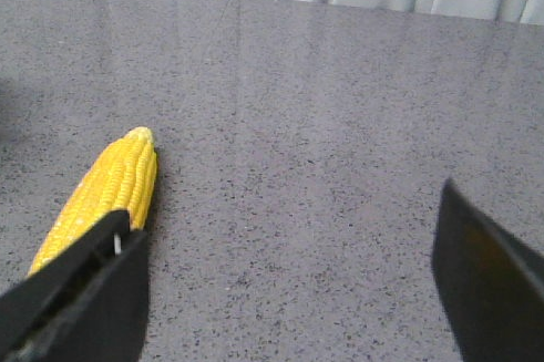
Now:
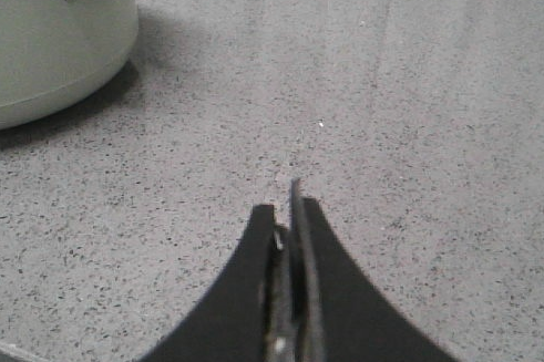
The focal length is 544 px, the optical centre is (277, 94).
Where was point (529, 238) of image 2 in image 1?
[363, 271]
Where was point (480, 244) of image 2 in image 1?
[320, 286]
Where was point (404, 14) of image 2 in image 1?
[249, 46]
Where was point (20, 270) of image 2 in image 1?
out of view
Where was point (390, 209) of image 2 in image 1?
[235, 266]
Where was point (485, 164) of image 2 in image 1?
[325, 199]
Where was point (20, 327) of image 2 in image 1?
out of view
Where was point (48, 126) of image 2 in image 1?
out of view
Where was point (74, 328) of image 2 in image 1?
out of view
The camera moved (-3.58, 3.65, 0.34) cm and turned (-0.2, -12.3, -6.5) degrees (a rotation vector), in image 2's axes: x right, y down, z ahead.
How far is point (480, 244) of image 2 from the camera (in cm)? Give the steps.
In image 1: (320, 286)
Lens distortion: small
Corrected for the turn = (320, 286) rotated by (0.2, 12.3, 6.5) degrees = (418, 301)
Parallax in x = 418 - 480 = -62 px
Pixels from centre = 418 - 277 = 141 px
Depth = (focal length · move right - pixels from centre · move ahead) / parallax = (544 · (-3.58) - 141 · 0.34) / (-62) = (-1947.52 - 47.94) / (-62) = -1995.46 / (-62) = 32.2 cm
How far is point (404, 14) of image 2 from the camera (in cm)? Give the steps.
In image 1: (249, 46)
Lens distortion: small
Corrected for the turn = (249, 46) rotated by (0.2, 12.3, 6.5) degrees = (372, 47)
Parallax in y = 47 - 14 = 33 px
Pixels from centre = 47 - 94 = -47 px
Depth = (focal length · move down - pixels from centre · move ahead) / parallax = (544 · 3.65 - (-47) · 0.34) / 33 = (1985.6 - (-15.98)) / 33 = 2001.58 / 33 = 60.7 cm
